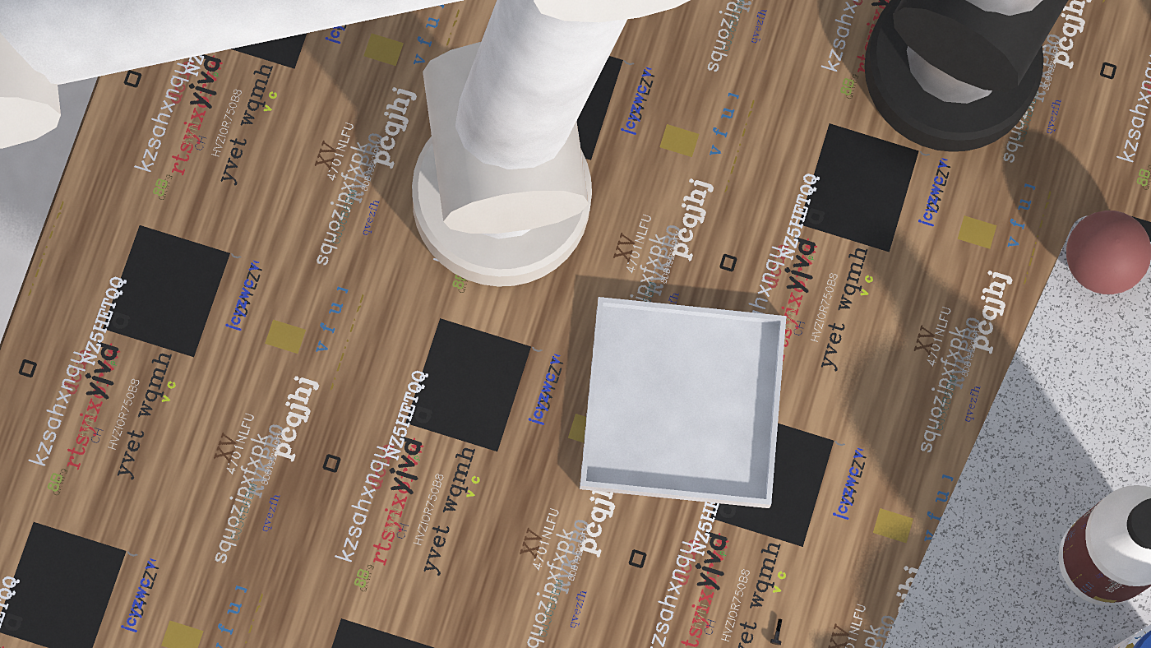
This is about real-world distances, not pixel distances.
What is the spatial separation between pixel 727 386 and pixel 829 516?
0.362 feet

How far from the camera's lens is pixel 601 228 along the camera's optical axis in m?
2.043

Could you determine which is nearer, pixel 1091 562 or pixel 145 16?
pixel 145 16

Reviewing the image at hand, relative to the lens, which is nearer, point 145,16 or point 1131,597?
point 145,16

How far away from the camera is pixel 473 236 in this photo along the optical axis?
2.002 m

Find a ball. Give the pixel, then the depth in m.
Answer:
(1108, 252), 1.996 m

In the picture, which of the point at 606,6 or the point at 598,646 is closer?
the point at 606,6

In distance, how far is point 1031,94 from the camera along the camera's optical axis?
204.3 cm

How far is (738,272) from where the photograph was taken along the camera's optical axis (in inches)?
80.32

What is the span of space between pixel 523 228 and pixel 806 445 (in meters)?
0.252

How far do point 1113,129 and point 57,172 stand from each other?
3.556 feet

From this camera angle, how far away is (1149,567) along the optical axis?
1.888 meters

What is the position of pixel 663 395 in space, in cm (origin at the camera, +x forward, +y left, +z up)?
(201.5, -5.9, -4.8)

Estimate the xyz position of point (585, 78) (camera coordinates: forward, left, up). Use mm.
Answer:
(1701, -6, 139)

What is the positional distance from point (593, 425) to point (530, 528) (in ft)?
0.266

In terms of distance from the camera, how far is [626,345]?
2022mm

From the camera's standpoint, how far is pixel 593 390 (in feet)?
6.573

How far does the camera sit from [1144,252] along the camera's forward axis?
6.575 feet
